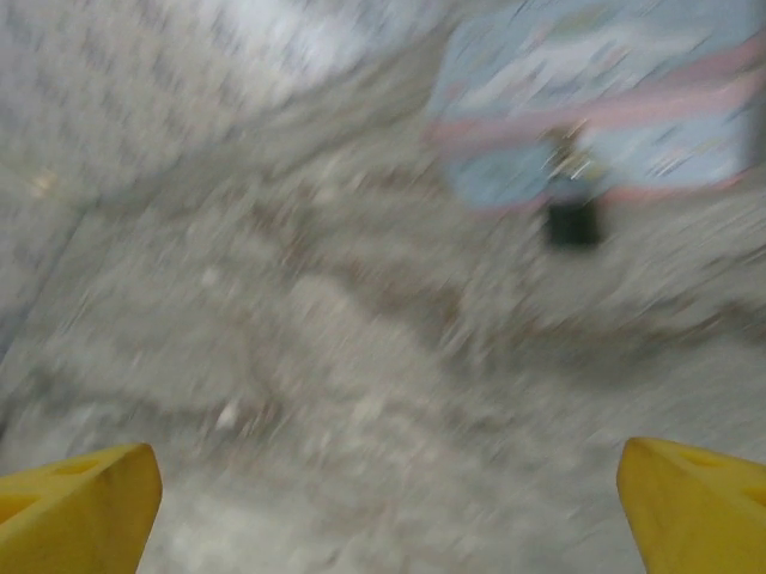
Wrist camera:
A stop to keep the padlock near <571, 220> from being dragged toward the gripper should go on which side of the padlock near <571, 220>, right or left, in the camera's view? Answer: Left.
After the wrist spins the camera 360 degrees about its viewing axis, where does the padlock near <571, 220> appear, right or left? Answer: Right.
